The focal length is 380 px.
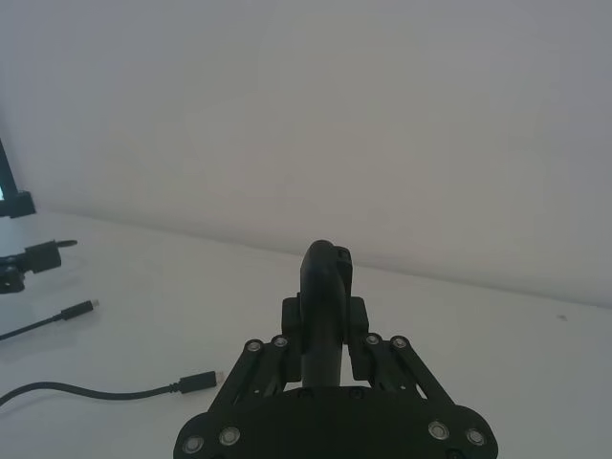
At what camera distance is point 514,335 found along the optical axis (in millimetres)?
317

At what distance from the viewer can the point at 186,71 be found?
0.468 m

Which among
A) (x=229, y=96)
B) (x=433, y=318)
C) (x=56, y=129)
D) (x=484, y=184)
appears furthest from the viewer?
(x=56, y=129)

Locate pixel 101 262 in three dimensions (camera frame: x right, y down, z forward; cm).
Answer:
(-23.8, 3.8, 44.1)

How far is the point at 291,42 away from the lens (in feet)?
1.334

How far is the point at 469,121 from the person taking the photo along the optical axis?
0.373 metres

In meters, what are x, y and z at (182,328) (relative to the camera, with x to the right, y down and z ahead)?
(-0.110, 0.089, 0.340)

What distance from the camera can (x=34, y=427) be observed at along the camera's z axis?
0.265 m

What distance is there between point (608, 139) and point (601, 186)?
44 mm

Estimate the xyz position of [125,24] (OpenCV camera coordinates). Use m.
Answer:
(-0.228, -0.264, 0.479)

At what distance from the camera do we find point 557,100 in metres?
0.341

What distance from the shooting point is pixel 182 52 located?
0.460 meters

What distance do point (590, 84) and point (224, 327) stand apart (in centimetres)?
38.9

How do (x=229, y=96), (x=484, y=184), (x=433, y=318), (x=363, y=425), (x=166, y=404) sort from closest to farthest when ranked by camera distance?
(x=363, y=425), (x=166, y=404), (x=433, y=318), (x=484, y=184), (x=229, y=96)

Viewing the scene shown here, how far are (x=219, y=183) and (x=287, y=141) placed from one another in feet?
0.403

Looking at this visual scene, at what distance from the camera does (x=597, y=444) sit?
9.66 inches

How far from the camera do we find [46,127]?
611 millimetres

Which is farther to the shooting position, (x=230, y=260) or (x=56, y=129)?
(x=56, y=129)

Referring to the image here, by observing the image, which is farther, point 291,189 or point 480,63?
point 291,189

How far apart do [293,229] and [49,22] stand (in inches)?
17.83

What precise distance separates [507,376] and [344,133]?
0.918 ft

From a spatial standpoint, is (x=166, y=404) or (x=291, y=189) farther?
(x=291, y=189)

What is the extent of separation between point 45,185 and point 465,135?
0.693 meters
